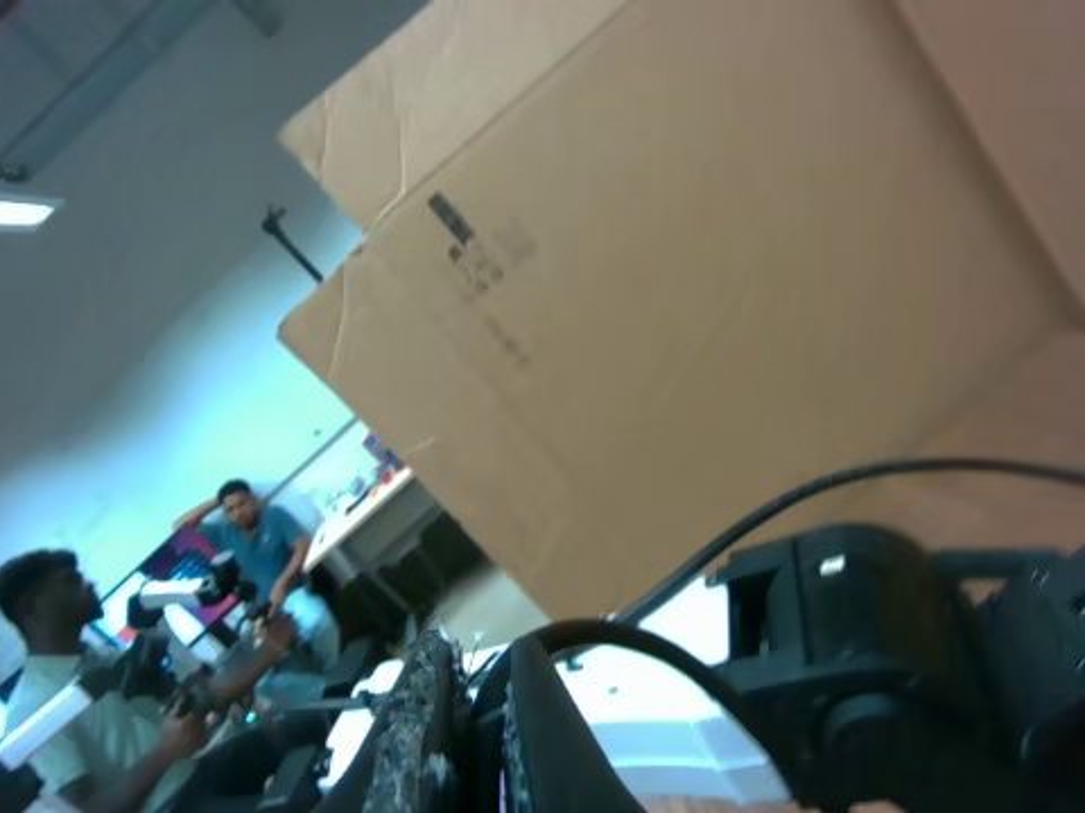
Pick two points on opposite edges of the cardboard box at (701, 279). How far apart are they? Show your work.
Real span ≈ 74.7 cm
Edge pixels: (436, 493), (938, 90)
Apparent span = √((938 − 436)² + (493 − 90)²) = 644 px
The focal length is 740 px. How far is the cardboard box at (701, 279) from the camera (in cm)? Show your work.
Depth = focal length × real span ÷ apparent span = 740 × 74.7 ÷ 644 = 85.8 cm
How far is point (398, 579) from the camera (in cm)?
401.6
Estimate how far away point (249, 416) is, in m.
3.961
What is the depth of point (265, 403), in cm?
395.0
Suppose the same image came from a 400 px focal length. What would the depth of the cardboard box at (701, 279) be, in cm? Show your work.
Depth = focal length × real span ÷ apparent span = 400 × 74.7 ÷ 644 = 46.4 cm
